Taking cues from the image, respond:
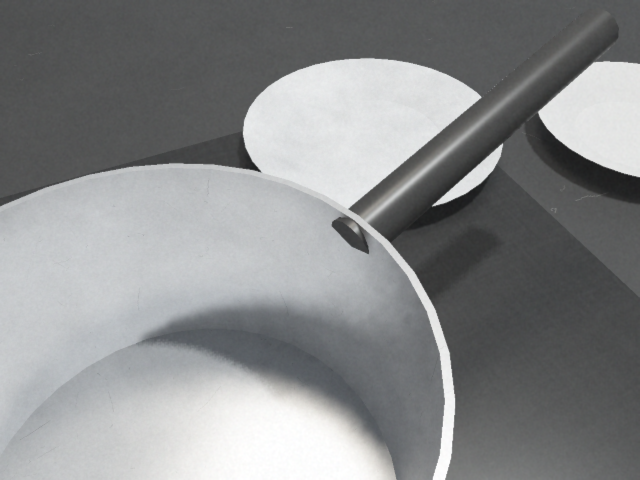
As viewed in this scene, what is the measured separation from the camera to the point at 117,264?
0.956ft

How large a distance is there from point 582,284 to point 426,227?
9.9 cm

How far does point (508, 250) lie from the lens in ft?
1.260

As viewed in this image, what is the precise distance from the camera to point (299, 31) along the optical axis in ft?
1.913

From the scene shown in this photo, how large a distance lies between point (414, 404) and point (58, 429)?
176mm

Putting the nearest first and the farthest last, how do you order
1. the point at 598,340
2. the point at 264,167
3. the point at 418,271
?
the point at 598,340, the point at 418,271, the point at 264,167

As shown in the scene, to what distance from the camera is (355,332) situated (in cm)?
28.1

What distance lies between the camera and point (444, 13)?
60.8 cm

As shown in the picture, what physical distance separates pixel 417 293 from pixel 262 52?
400 millimetres

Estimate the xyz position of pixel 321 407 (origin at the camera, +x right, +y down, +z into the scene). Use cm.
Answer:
(0.1, 8.3, 30.5)

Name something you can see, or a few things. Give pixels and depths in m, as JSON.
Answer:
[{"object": "plate", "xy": [355, 125], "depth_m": 0.469}]

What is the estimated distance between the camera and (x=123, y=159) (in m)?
0.450

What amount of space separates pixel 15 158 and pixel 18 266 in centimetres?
22.5

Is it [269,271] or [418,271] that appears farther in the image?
[418,271]

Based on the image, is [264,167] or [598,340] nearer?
[598,340]

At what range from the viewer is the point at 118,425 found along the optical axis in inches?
11.76

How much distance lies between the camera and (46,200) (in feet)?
0.827

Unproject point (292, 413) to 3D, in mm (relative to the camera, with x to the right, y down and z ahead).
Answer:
(-14, 85, 303)
